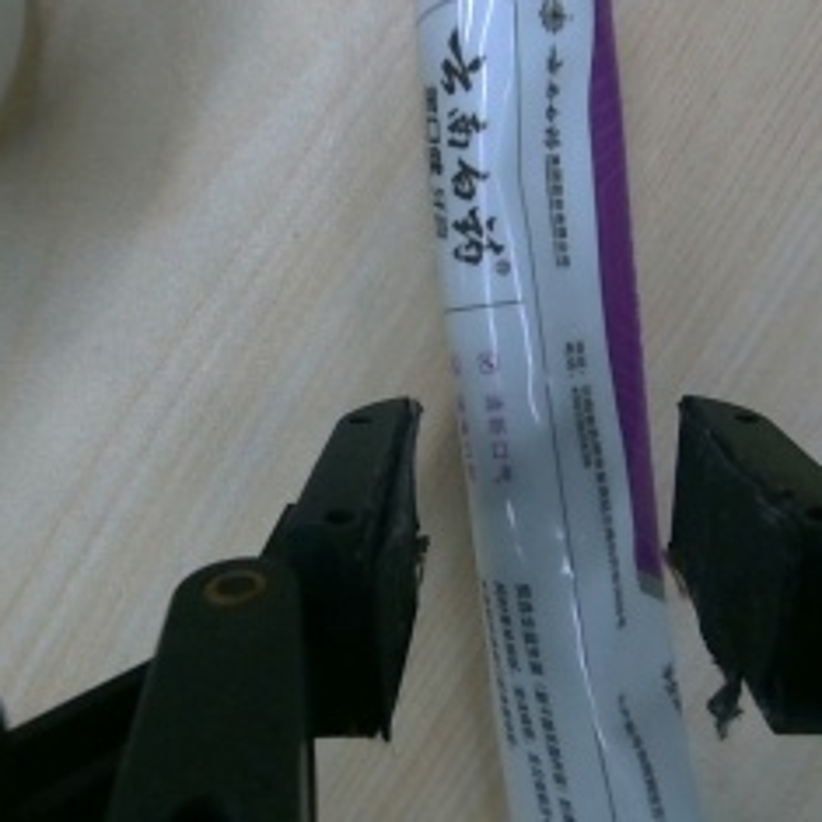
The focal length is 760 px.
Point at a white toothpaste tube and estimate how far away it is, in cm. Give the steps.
Position in the image: (519, 75)
Opposite edges: (461, 411), (641, 391)
Apparent size = sqrt((641 - 461)^2 + (411 - 391)^2) = 181 px
Real size ≈ 2.6 cm
Distance = focal length * real size / apparent size = 760 * 2.6 / 181 = 10.9 cm
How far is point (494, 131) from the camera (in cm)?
10.4
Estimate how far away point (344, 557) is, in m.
0.07
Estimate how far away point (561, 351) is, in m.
0.11
